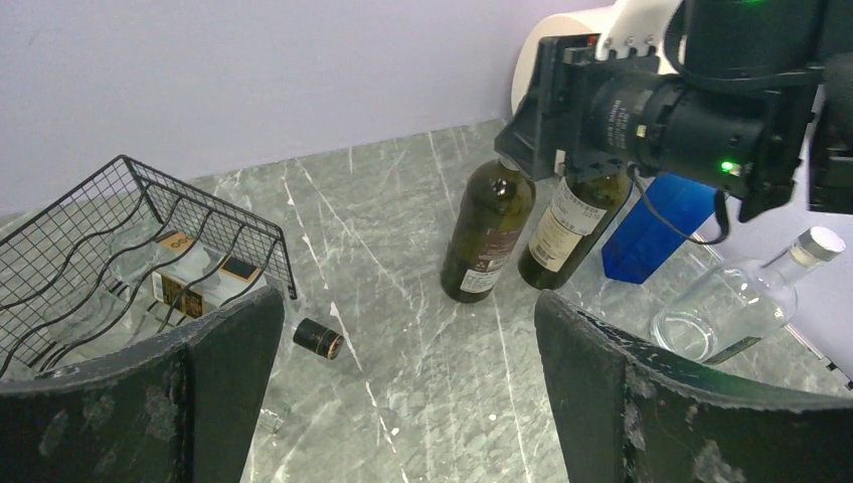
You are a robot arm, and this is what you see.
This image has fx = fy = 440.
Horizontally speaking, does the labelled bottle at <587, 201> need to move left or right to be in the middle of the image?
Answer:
left
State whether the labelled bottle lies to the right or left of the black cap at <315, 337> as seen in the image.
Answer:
right
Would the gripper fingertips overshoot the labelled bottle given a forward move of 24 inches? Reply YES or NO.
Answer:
YES.
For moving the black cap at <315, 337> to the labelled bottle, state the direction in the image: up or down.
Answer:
up
